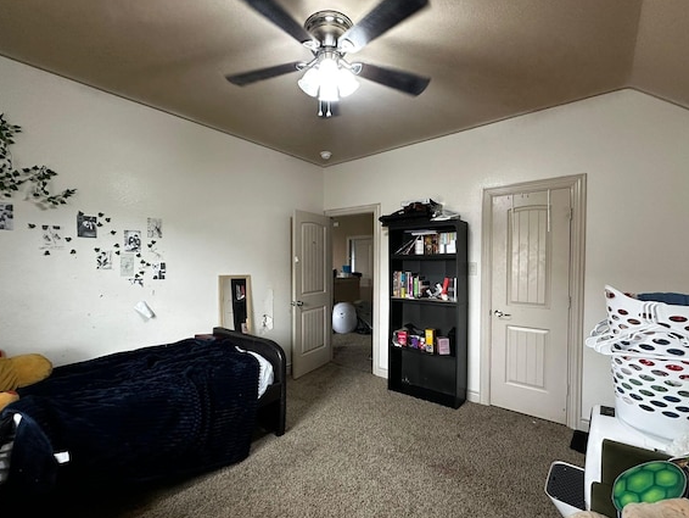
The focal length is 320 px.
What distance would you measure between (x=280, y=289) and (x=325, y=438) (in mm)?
1808

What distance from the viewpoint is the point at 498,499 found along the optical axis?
176cm

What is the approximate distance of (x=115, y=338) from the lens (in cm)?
248

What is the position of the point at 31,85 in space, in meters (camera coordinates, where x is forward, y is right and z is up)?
(2.15, -2.09, 1.14)

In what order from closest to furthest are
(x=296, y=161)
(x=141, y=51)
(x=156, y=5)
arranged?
(x=156, y=5), (x=141, y=51), (x=296, y=161)

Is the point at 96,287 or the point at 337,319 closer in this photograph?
the point at 96,287

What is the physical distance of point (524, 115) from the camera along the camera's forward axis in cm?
283

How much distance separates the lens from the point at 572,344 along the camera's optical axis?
2.55m

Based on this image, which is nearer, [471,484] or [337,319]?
[471,484]

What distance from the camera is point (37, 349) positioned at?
84.5 inches

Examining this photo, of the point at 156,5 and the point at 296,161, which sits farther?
the point at 296,161

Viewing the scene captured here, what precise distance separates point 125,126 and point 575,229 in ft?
12.1

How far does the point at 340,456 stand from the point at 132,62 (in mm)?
2964

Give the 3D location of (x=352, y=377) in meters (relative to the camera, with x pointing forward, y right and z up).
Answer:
(3.67, 0.09, -1.39)

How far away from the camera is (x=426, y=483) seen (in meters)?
1.89

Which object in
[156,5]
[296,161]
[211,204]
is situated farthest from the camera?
[296,161]

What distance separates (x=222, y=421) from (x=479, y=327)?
2340mm

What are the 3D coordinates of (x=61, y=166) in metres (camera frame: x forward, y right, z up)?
(2.27, -2.01, 0.65)

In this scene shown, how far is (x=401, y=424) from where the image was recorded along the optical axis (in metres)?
2.58

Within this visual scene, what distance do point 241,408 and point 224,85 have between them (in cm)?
230

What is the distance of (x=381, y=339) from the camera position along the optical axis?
12.1ft

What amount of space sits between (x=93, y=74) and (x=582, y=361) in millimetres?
4211

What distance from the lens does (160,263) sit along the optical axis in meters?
2.75
